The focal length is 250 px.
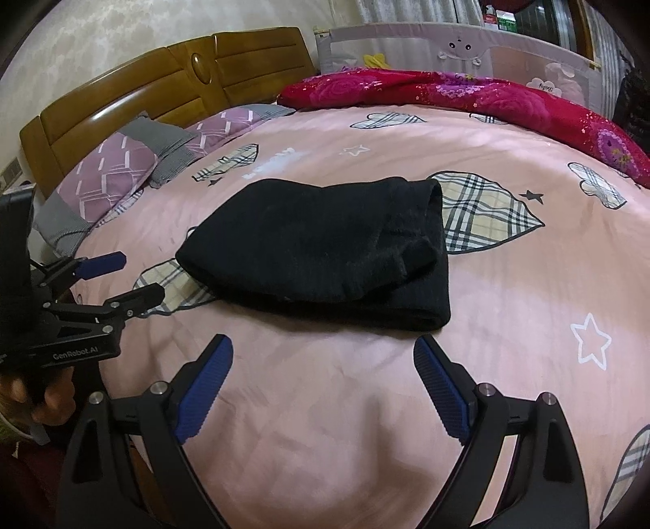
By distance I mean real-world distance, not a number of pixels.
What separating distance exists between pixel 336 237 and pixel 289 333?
0.272 feet

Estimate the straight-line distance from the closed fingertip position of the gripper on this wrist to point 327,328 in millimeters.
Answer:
61

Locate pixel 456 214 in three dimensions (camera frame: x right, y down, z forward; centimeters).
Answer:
(16.1, -6.9, 26.6)

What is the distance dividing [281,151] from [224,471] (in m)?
0.576

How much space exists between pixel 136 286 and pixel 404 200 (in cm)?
33.9

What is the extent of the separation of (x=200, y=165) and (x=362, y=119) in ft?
1.565

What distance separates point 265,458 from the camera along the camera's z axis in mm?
127

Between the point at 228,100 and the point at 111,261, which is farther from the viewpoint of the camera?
the point at 228,100

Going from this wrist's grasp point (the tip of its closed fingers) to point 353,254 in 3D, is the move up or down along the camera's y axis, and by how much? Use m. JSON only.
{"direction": "up", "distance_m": 0.049}

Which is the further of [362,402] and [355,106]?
[355,106]

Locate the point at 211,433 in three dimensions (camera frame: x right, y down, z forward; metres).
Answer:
(-0.081, 0.117, 0.141)

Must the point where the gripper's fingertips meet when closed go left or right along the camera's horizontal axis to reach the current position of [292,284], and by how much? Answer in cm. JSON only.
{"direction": "left", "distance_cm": 2.2}

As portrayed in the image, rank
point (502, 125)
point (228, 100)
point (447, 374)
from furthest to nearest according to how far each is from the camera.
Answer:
1. point (228, 100)
2. point (502, 125)
3. point (447, 374)

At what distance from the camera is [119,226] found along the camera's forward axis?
446 millimetres

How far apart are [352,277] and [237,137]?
80.0 cm

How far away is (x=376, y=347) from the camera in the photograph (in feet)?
0.563

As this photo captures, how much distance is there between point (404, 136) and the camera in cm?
46.8

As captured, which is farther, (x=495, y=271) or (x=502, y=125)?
(x=502, y=125)

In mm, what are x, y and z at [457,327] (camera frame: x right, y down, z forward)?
(104, 43, 170)

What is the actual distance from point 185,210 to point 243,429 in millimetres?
402

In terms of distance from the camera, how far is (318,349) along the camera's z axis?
0.178 m

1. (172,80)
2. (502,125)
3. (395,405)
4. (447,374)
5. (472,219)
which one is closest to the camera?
(447,374)

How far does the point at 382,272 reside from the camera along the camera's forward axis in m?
0.156

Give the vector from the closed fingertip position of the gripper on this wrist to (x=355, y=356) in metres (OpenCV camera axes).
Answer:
(0.022, 0.023, 0.040)

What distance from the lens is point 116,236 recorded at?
409mm

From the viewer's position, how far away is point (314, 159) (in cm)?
45.1

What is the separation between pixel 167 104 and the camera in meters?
0.740
